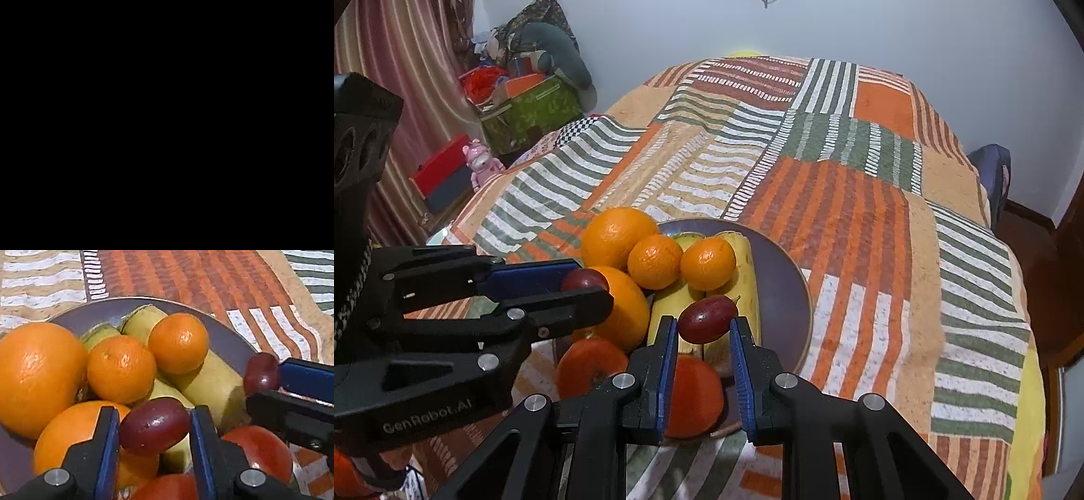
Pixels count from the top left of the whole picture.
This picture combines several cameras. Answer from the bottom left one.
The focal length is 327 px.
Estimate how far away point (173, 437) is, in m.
0.11
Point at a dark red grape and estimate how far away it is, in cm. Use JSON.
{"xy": [155, 426], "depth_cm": 11.1}
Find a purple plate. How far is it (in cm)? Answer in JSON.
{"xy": [13, 453], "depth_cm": 17.3}
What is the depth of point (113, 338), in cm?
17.3
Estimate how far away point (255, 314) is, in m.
0.28
